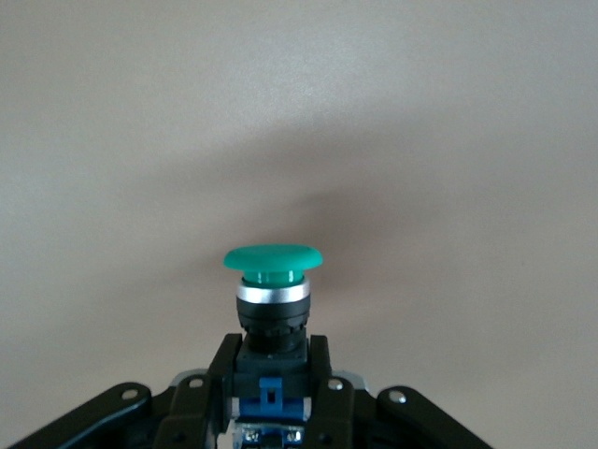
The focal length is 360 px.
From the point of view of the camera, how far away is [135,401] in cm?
10.7

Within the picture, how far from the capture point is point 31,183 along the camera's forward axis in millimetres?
287

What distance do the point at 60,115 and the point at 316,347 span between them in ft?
0.867

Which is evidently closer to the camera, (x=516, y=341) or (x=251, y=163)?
(x=251, y=163)

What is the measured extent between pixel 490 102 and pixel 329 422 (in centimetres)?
26.1

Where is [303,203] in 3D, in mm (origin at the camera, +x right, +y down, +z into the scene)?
(1, -18, 290)

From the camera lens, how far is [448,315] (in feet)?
1.039

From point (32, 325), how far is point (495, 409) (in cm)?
43.9

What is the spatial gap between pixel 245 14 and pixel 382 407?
0.257 meters

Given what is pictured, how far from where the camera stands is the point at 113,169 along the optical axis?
0.283 metres

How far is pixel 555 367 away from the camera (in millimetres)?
331

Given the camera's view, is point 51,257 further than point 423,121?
Yes

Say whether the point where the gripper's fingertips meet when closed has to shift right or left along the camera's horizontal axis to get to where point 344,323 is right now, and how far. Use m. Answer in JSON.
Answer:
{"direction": "right", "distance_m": 0.049}

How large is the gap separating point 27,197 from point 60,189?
0.029 meters

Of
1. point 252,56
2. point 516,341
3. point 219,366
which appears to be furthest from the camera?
point 516,341

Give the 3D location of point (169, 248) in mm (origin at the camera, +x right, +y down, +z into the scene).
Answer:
(-110, 19, 302)

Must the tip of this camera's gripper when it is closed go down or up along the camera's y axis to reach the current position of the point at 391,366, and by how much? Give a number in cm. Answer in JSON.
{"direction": "down", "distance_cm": 6.9}

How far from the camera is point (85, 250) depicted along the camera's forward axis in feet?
0.993

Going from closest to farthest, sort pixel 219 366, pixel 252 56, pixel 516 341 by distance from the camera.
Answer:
pixel 219 366, pixel 252 56, pixel 516 341

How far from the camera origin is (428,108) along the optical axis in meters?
0.268

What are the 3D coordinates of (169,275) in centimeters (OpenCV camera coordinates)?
(-11.3, 4.2, 30.8)

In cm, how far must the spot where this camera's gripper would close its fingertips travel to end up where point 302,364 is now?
3.8

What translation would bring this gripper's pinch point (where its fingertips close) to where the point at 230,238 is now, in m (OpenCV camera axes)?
(-0.048, -0.049, 0.135)

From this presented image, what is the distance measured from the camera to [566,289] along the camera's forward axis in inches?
12.16

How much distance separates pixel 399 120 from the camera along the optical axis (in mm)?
271

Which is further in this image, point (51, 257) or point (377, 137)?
point (51, 257)

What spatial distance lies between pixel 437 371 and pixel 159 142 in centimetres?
31.4
